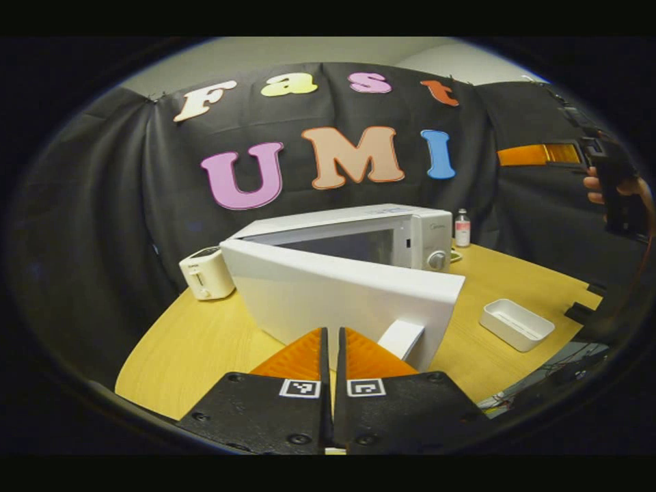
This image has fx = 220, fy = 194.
The depth of the white toaster at [207, 272] is 54.8 cm.
The distance from the point at [481, 385] to the white toaster at [207, 272] is 68.1 cm.
Measured from the camera, the point at [446, 175] is 75.8 cm away.
From the viewpoint of this photo, the point at [481, 385] is 18.8 cm away.
